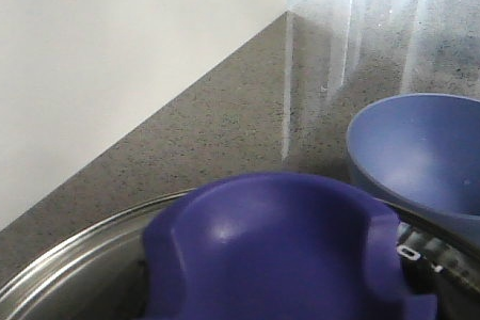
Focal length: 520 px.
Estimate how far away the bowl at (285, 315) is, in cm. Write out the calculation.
Actual span ≈ 5.1 cm
Edges: (150, 281), (435, 313)
Span in the image = √((435 - 150)² + (313 - 281)²) = 287 px
Distance from the camera = focal length × actual span / span in the image = 520 × 5.1 / 287 = 9.2 cm
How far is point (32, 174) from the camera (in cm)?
38.9
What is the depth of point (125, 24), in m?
0.44
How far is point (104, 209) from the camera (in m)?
0.40
